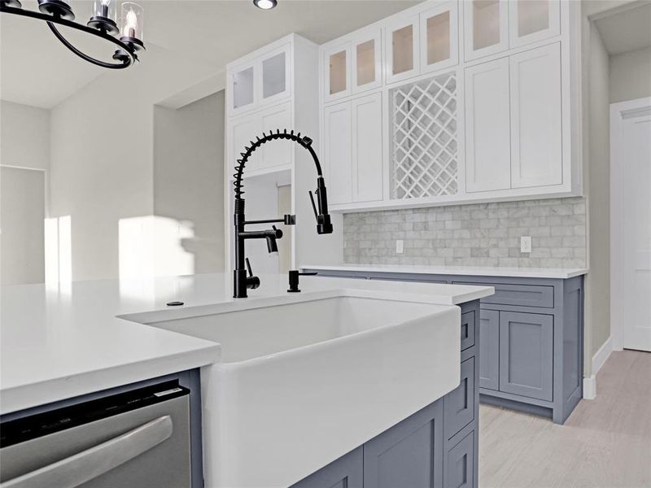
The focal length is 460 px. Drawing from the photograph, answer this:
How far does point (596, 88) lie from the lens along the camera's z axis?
3488mm

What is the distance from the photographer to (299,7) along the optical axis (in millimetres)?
3375

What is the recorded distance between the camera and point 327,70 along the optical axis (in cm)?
401

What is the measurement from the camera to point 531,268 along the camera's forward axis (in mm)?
3029

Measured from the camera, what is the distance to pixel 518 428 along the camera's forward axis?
255 centimetres

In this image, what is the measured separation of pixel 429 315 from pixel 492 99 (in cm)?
247

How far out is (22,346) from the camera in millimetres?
718

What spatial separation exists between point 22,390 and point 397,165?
335cm

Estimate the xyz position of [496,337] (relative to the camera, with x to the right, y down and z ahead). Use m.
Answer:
(1.04, 0.56, 2.76)

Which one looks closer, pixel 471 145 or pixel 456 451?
pixel 456 451

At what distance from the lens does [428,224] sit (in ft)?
12.4

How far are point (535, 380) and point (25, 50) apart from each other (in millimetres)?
5993

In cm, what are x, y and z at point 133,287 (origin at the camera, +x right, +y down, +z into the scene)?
(-70, 16, 166)

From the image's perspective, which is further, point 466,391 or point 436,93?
point 436,93

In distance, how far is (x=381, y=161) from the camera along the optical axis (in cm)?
366

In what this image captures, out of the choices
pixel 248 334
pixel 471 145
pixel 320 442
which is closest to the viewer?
pixel 320 442

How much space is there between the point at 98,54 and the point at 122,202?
67.1 inches

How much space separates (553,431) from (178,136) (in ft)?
16.1

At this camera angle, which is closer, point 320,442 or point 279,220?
point 320,442

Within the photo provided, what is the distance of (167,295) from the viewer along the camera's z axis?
1.40m

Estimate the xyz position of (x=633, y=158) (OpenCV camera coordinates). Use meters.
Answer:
(2.83, -0.79, 4.19)

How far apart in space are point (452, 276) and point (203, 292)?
1.87 metres

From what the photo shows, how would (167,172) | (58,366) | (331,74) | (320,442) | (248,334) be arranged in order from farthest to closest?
(167,172)
(331,74)
(248,334)
(320,442)
(58,366)
